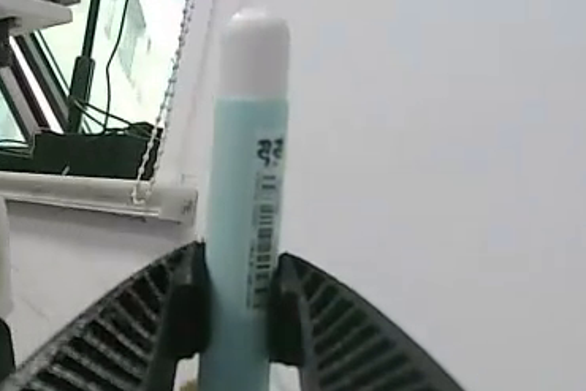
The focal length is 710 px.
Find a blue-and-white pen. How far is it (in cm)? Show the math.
Location: (249, 132)
Edge pixels: (206, 253), (275, 258)
Span in pixels = sqrt((275 - 206)^2 + (258 - 253)^2) = 69 px
True span: about 1.2 cm
Depth = focal length * true span / span in pixels = 710 * 1.2 / 69 = 12.3 cm
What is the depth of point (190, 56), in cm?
68.2
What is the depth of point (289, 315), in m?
0.114
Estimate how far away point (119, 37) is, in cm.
110.1
